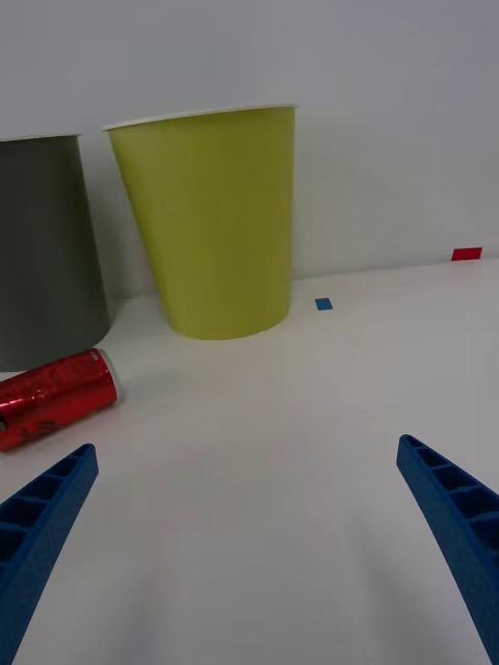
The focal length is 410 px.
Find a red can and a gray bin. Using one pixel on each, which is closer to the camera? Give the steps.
Red can: at (31, 405), depth ≈ 32.1 cm
Gray bin: at (51, 283), depth ≈ 42.2 cm
Comparison: 32.1 < 42.2
Closer to the camera: red can
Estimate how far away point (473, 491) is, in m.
0.12
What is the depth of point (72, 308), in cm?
44.9
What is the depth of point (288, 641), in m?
0.19
